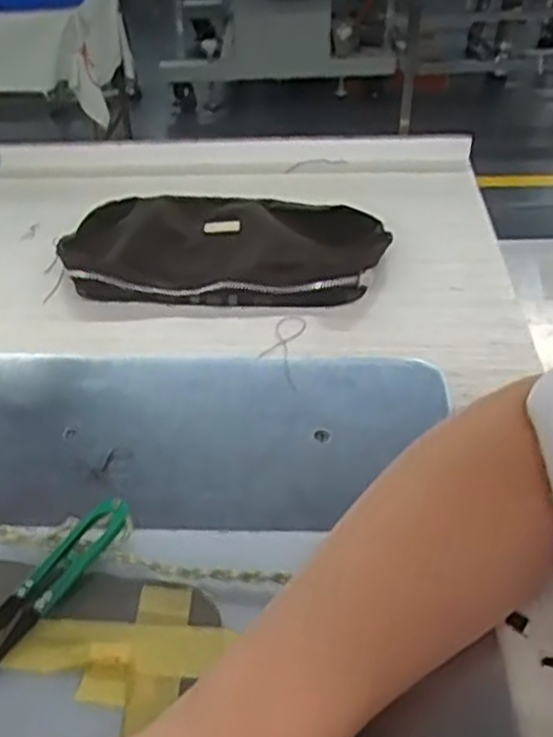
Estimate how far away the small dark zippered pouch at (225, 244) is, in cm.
63.6
